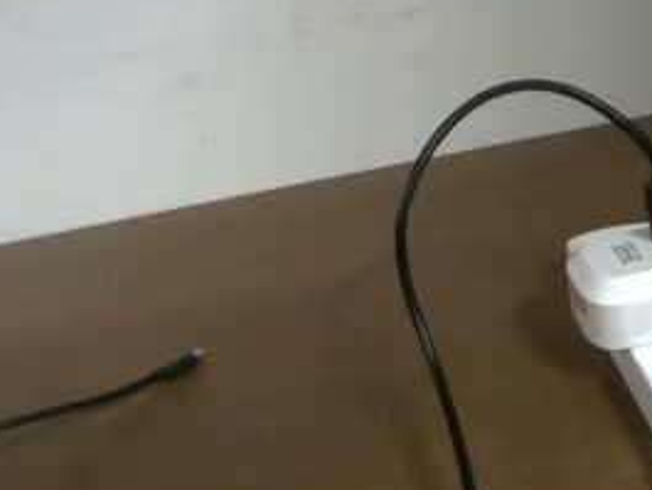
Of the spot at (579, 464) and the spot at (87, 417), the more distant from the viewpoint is the spot at (87, 417).
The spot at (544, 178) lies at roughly 55.5 cm from the camera.
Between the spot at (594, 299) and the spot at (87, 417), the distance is 26.2 cm.
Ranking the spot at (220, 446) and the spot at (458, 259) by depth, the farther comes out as the spot at (458, 259).
